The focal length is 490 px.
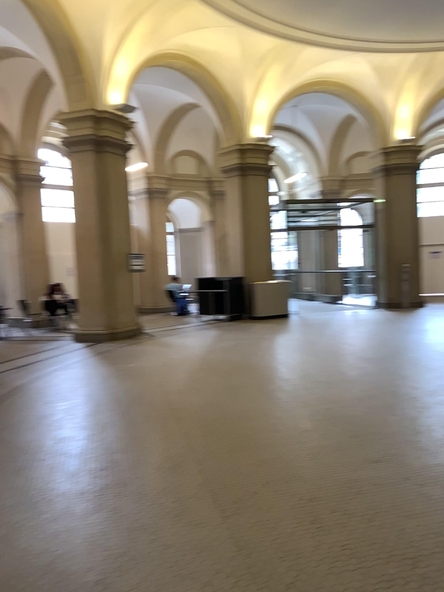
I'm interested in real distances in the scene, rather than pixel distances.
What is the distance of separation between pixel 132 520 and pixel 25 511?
2.25 feet

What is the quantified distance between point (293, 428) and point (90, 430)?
1790mm

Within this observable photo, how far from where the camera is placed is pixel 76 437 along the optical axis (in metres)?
4.20

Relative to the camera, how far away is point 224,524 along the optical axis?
8.82ft

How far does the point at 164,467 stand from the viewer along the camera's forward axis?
138 inches

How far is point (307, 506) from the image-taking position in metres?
2.85

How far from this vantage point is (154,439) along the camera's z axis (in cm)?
408

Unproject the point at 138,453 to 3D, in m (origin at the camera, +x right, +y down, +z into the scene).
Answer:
(-0.65, 1.23, 3.79)

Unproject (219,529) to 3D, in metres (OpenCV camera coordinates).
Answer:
(-0.02, 1.27, 2.65)

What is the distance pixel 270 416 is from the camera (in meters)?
4.54

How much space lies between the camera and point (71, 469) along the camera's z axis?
355cm

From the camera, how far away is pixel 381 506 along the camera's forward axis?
2826 mm

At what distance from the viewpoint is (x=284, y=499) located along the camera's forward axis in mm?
2941

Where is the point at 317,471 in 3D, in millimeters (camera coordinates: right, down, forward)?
(632, 1195, 3312)
